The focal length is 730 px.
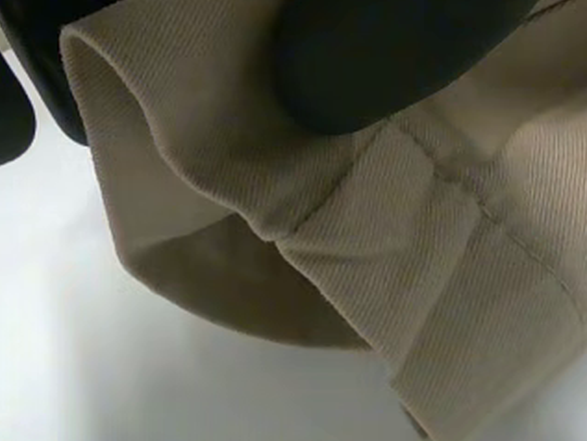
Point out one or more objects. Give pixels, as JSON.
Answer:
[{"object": "leg hem", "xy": [324, 239]}]

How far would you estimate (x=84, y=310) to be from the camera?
26.0cm

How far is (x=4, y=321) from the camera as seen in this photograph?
0.270 meters

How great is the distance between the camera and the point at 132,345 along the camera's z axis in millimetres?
235

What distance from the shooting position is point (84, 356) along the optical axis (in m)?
0.238

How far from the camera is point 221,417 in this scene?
0.199 meters

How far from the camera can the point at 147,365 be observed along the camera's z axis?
0.225m
